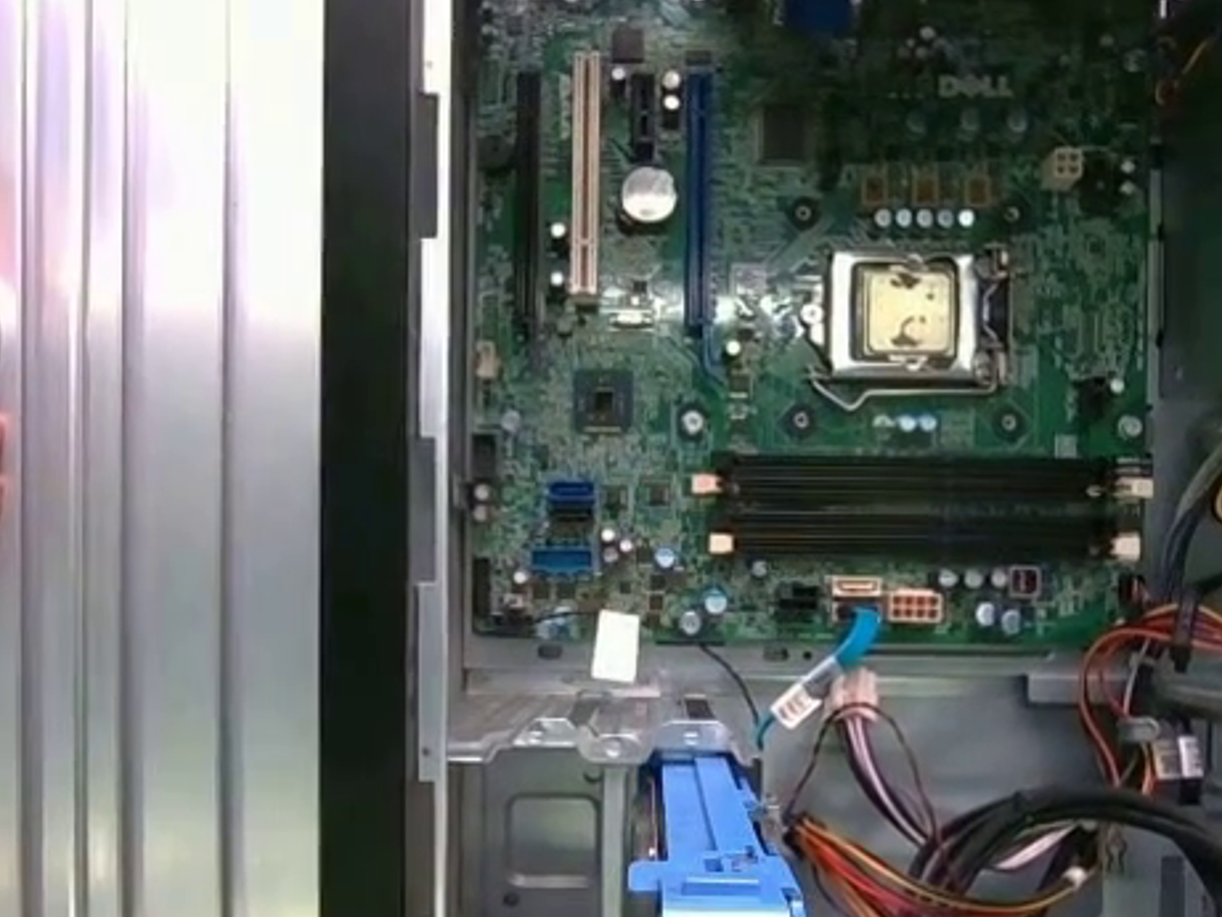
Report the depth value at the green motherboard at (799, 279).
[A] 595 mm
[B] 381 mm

[B]

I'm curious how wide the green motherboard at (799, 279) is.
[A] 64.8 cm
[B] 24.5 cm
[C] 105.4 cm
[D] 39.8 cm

[B]

